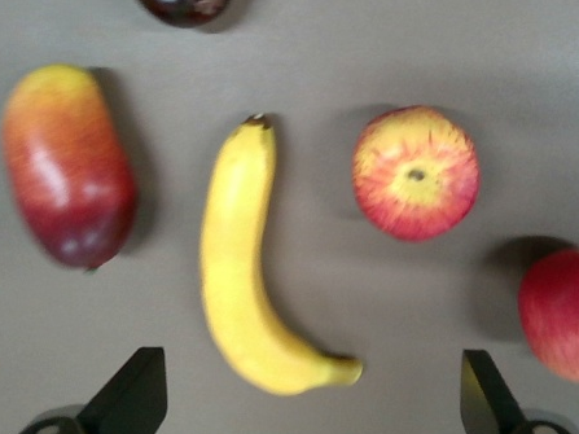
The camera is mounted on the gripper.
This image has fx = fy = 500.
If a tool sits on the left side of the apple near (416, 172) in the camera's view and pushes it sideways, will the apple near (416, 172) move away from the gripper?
Yes
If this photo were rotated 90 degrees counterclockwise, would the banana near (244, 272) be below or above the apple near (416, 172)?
Below
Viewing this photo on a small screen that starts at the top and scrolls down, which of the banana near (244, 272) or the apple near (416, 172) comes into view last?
The banana
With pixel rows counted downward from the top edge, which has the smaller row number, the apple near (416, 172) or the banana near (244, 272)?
The apple
